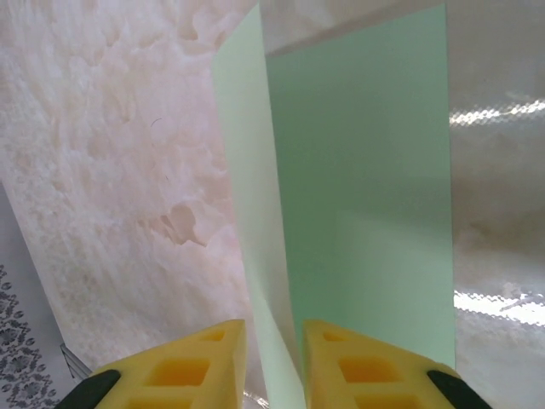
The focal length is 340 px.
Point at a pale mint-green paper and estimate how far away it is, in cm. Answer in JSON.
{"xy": [360, 100], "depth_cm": 11.2}
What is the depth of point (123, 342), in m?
0.364
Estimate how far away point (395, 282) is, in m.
0.124
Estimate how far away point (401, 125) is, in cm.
10.6
